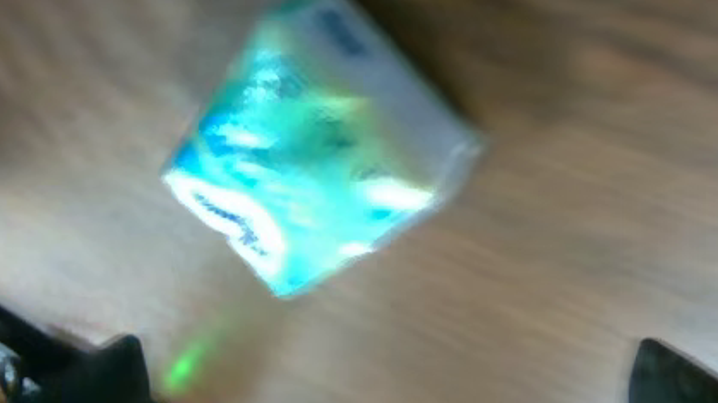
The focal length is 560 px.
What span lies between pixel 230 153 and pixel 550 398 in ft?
0.408

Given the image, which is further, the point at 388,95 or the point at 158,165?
the point at 158,165

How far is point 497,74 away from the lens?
0.118m

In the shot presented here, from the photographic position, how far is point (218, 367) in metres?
0.292

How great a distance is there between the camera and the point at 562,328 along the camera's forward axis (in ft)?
0.504

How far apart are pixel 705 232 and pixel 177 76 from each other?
0.150 m

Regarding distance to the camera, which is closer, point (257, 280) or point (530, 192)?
point (530, 192)

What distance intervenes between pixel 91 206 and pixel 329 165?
185 mm

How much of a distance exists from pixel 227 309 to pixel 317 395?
55mm

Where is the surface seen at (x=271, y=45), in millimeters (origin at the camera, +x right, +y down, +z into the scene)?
(-17, -31, 109)

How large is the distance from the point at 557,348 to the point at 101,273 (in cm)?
23.6

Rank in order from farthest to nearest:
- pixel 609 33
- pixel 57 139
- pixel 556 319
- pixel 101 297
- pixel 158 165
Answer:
pixel 101 297 → pixel 57 139 → pixel 158 165 → pixel 556 319 → pixel 609 33

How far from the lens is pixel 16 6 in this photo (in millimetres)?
196

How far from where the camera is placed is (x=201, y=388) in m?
0.323

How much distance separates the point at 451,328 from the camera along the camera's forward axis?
0.584 ft

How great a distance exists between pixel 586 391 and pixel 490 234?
60mm

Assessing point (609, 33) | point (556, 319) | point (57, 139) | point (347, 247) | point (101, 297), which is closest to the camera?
point (609, 33)

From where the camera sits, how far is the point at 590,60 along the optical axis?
10.7cm

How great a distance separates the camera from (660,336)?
13.8 centimetres

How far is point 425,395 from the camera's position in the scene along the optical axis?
209 millimetres

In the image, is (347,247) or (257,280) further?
(257,280)

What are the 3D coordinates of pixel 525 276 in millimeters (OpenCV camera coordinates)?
(45, 20, 149)

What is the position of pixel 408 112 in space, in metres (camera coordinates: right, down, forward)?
(0.010, -0.018, 0.113)
